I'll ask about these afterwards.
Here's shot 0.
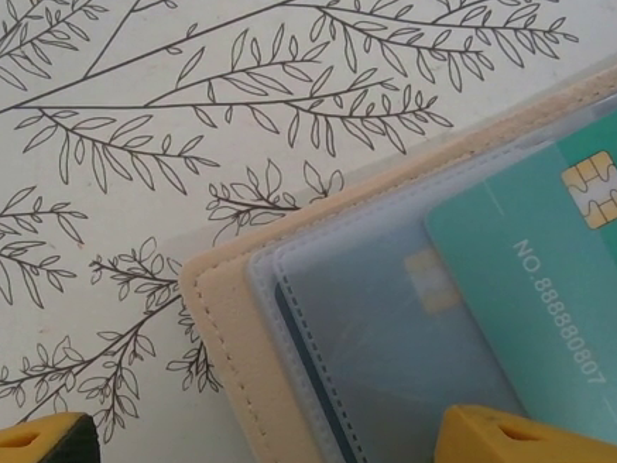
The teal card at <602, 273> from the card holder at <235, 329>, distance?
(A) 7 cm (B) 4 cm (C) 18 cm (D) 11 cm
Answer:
A
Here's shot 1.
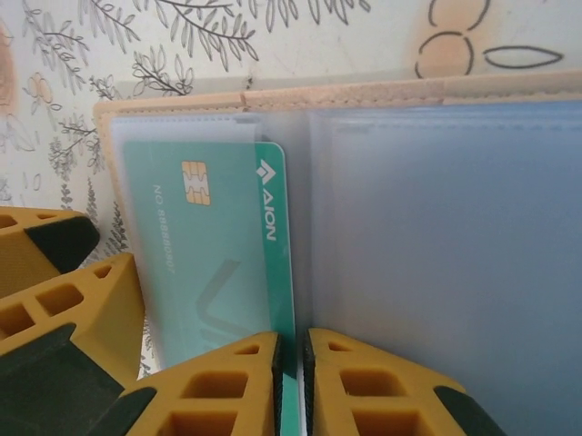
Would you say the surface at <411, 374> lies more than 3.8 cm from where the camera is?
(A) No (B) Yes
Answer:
B
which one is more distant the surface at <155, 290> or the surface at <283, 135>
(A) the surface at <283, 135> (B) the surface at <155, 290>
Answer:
B
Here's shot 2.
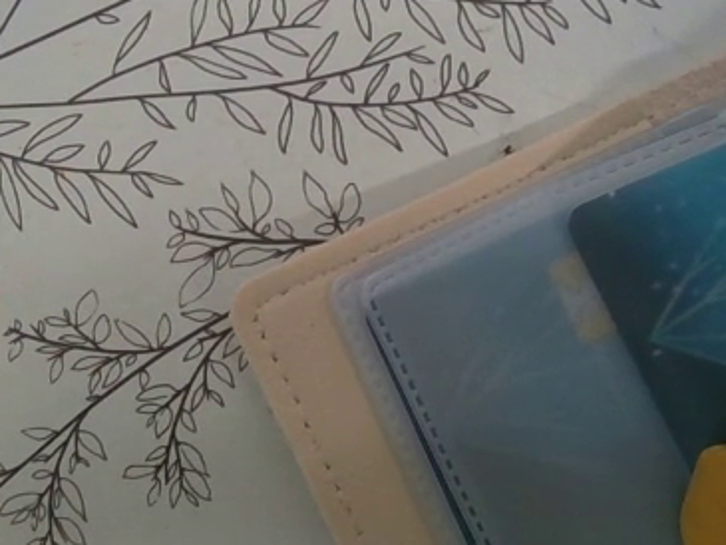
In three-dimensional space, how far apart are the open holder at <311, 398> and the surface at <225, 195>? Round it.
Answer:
3 cm
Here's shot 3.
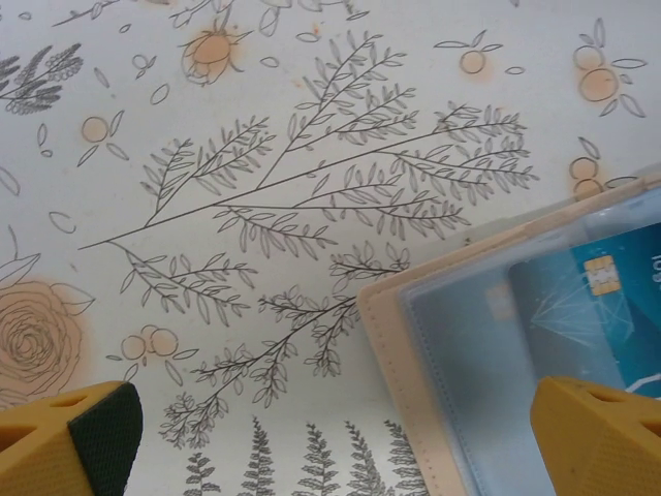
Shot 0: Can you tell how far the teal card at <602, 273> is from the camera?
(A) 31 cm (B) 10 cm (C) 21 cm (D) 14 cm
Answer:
B
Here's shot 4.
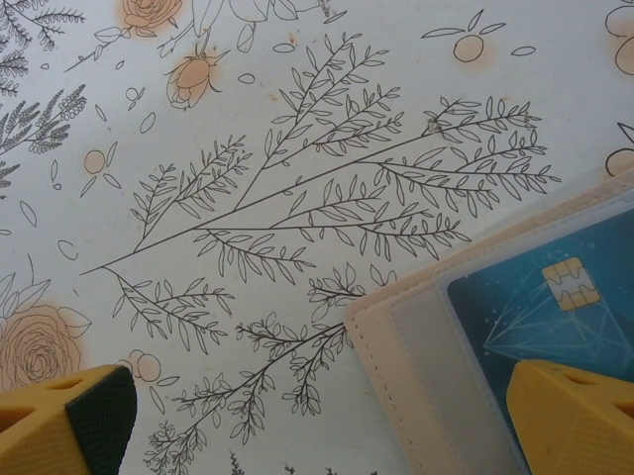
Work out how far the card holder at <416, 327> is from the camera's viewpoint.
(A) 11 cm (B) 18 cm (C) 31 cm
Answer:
A
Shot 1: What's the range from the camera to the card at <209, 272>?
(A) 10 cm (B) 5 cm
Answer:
A
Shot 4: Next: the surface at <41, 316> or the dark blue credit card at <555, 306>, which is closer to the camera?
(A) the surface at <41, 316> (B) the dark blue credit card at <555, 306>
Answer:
B
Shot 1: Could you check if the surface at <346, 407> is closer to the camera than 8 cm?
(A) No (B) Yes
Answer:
B
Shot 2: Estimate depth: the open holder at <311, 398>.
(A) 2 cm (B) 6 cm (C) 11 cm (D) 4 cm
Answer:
C
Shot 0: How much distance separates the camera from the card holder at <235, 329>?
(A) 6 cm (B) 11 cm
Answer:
B
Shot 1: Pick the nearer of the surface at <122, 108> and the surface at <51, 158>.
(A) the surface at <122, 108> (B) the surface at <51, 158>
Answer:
A
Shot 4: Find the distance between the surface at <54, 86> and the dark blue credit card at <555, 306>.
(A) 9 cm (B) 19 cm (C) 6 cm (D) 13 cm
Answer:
B
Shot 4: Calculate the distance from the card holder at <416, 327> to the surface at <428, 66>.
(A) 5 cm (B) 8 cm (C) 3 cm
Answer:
B
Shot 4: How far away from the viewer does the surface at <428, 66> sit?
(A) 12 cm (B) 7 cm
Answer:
A
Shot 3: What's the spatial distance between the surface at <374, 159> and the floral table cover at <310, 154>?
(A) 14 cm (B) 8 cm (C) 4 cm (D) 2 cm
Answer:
D
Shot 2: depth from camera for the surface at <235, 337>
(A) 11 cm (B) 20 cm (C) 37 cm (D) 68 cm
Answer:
A
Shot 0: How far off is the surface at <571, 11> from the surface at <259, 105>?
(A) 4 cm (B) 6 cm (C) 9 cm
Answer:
B
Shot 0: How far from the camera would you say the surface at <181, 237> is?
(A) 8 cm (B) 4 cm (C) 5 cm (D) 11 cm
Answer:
D
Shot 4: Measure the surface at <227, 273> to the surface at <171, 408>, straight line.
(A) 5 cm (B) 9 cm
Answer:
A
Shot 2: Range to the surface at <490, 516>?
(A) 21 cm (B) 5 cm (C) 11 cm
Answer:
C
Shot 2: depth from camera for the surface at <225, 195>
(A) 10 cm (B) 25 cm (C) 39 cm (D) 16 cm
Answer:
A
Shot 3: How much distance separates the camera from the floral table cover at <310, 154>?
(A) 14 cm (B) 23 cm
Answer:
A
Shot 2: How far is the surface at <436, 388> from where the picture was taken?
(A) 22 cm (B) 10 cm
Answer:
B
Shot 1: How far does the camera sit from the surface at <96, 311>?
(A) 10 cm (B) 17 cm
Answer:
A
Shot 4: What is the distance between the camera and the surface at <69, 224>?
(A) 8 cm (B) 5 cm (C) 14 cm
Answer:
C
